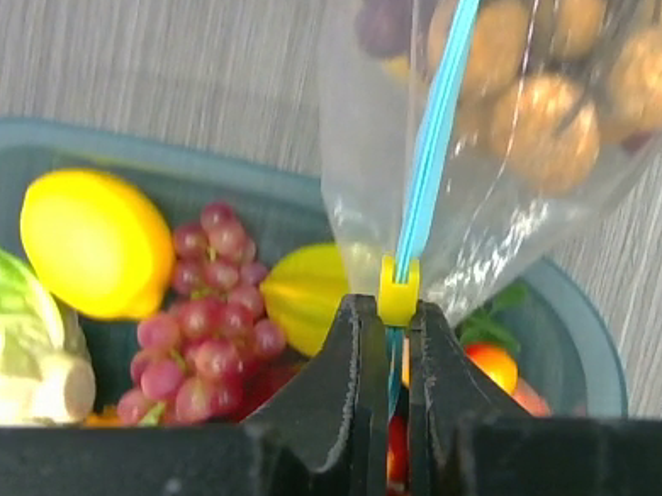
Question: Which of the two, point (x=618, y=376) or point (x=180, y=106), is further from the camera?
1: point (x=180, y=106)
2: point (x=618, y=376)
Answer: 1

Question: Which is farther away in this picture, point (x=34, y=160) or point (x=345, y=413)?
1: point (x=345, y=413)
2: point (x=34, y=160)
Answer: 2

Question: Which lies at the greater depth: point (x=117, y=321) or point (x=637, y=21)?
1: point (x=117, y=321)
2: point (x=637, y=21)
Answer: 1

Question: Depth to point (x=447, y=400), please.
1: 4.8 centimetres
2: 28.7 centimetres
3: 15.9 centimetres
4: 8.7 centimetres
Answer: 4

